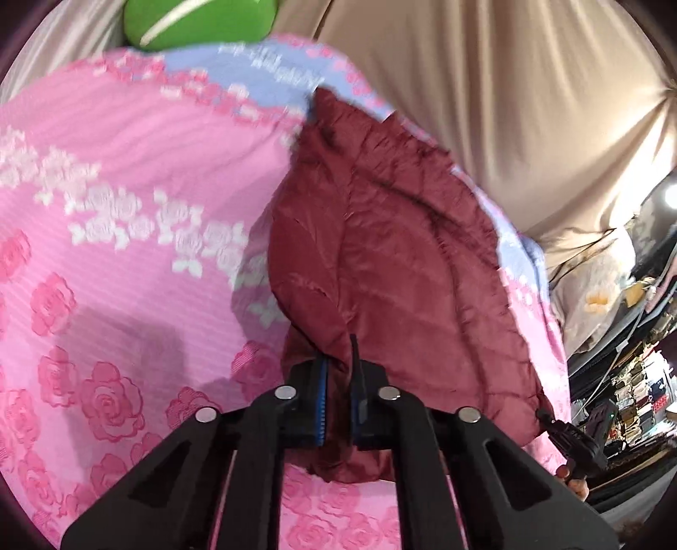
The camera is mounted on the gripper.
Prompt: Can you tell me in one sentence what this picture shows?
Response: A black two-fingered gripper is at a maroon quilted garment lying on a pink, rose-patterned bedspread, with beige fabric hanging behind it and a second gripper at the right.

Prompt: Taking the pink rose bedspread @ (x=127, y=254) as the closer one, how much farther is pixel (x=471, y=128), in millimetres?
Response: 440 millimeters

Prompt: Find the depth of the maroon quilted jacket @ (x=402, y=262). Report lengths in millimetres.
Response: 284 millimeters

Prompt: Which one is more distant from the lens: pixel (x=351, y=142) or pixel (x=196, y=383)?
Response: pixel (x=351, y=142)

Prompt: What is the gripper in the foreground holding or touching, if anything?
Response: The edge of the maroon garment

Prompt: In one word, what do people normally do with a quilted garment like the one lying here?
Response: Wear

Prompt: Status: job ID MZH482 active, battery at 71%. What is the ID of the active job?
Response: The active job's ID is MZH482.

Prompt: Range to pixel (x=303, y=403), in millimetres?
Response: 77 millimeters

